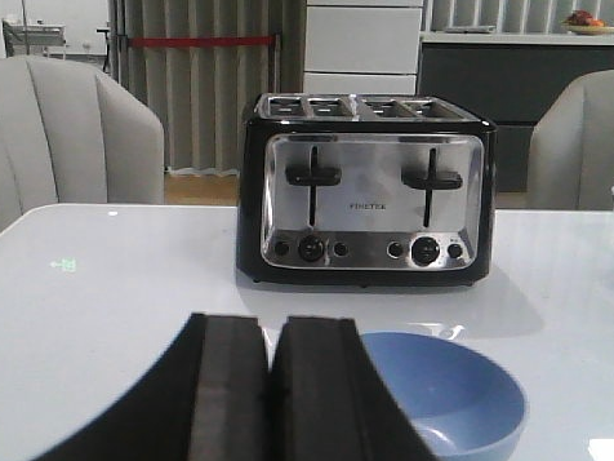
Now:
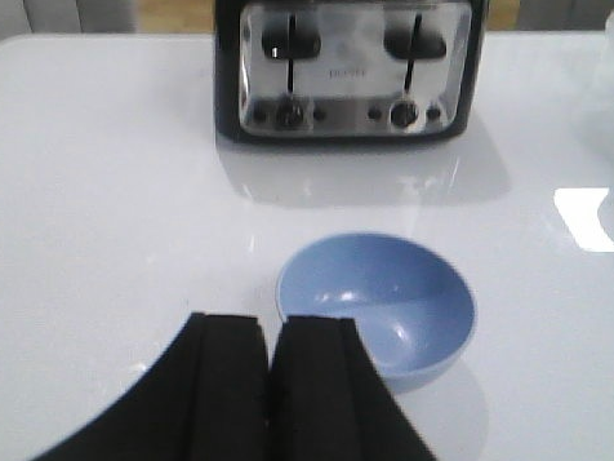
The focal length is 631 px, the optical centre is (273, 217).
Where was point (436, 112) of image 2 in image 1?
[457, 249]
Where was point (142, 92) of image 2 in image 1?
[164, 242]
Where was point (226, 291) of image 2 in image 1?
hidden
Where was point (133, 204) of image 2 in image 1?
[147, 325]
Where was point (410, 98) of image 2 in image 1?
[430, 234]
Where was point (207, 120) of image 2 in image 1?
[227, 265]
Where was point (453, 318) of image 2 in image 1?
[499, 416]
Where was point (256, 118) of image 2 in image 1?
[277, 250]
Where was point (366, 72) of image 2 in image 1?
[385, 206]
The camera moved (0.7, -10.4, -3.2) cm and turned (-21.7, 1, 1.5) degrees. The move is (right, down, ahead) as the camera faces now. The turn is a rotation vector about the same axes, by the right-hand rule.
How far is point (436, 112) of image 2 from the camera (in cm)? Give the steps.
In image 1: (457, 249)
Lens distortion: small
Without the rotation = (457, 249) rotated by (21.7, -1, -1.5) degrees = (453, -2)
Shift in y = -2 - 112 = -114 px
Pixels from centre = -2 - 217 = -219 px
Depth = (focal length * move down - pixels from centre * move ahead) / shift = (631 * (-10.4) - (-219) * (-3.2)) / (-114) = (-6562.4 - 700.8) / (-114) = -7263.2 / (-114) = 63.7 cm
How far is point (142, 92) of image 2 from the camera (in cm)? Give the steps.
In image 1: (164, 242)
Lens distortion: small
Without the rotation = (164, 242) rotated by (21.7, -1, -1.5) degrees = (143, -3)
Shift in y = -3 - 92 = -95 px
Pixels from centre = -3 - 217 = -220 px
Depth = (focal length * move down - pixels from centre * move ahead) / shift = (631 * (-10.4) - (-220) * (-3.2)) / (-95) = (-6562.4 - 704) / (-95) = -7266.4 / (-95) = 76.5 cm
